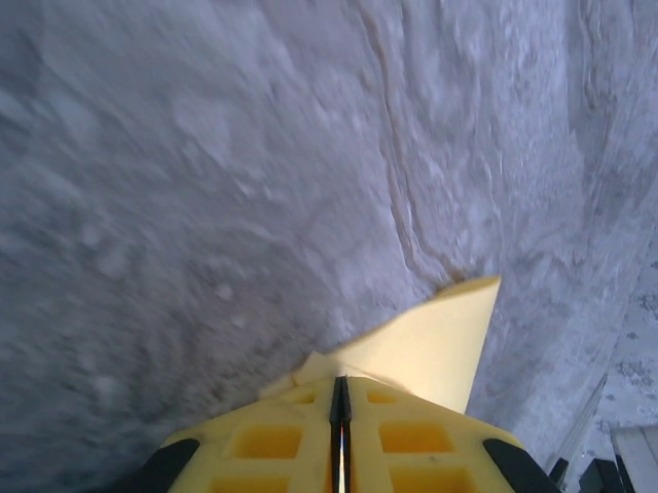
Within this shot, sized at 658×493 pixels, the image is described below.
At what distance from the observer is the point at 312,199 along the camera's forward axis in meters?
0.07

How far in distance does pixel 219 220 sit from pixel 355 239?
3.3 centimetres

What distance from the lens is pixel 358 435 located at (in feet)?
0.21

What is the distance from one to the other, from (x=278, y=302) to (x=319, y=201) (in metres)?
0.02

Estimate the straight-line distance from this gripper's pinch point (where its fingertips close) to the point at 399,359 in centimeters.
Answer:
2.8

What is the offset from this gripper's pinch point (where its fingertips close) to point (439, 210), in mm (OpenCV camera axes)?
(27, -45, 15)

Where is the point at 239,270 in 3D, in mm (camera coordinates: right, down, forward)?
(-16, 4, 67)

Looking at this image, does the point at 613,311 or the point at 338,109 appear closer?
the point at 338,109

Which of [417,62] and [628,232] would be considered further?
[628,232]

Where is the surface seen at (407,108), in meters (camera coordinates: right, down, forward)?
(0.016, -0.030, 0.086)

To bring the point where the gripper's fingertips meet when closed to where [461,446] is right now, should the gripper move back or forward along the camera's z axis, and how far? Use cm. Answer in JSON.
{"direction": "back", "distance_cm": 3.2}

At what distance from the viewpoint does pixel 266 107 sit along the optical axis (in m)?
0.06

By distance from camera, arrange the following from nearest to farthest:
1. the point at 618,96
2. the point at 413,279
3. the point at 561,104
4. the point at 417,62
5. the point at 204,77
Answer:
the point at 204,77
the point at 417,62
the point at 413,279
the point at 561,104
the point at 618,96

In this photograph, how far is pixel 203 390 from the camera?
0.07 metres

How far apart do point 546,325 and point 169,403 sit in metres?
0.23

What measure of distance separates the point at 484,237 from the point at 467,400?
75mm

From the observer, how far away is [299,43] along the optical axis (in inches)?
2.47

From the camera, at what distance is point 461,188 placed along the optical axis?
0.11 m

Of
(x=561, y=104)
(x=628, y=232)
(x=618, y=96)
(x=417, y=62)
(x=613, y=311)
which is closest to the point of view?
(x=417, y=62)

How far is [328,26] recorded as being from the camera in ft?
0.21

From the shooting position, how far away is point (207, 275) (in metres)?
0.06

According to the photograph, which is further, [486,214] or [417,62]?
[486,214]

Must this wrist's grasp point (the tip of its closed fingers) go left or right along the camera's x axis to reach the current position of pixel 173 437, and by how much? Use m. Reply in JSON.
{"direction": "left", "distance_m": 0.027}

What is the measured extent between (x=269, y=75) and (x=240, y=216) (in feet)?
0.07

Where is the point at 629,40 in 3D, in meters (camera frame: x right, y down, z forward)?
(0.144, -0.100, 0.194)

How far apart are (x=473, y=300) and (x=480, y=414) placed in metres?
0.08

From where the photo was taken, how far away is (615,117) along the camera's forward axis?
0.714 ft
